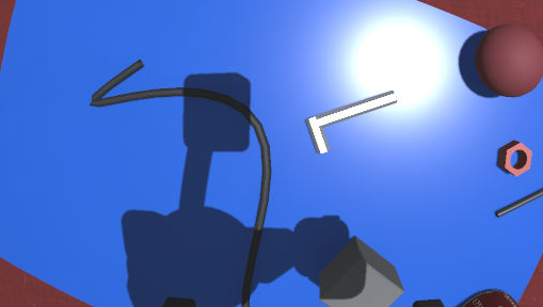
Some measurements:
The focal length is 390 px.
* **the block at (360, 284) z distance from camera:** 8 in
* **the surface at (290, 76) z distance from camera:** 9 in
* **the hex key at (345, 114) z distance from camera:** 9 in
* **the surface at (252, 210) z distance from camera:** 10 in
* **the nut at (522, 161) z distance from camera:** 8 in
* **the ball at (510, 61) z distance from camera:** 7 in
